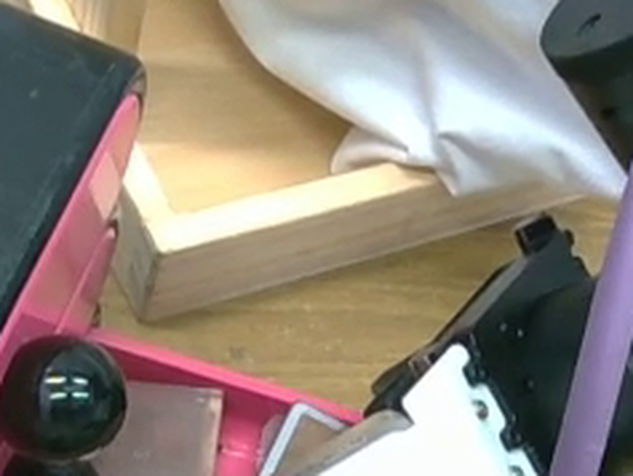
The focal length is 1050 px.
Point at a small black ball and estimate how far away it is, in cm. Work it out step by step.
Position in the image: (60, 407)
Opposite edges: (44, 457), (83, 340)
Size in the image = sqrt((83 - 44)^2 + (457 - 340)^2) = 123 px
Actual size: about 2.8 cm
Depth = focal length * actual size / size in the image = 1050 * 2.8 / 123 = 23.9 cm
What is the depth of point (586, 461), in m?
0.161
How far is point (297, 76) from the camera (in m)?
0.476
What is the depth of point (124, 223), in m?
0.415
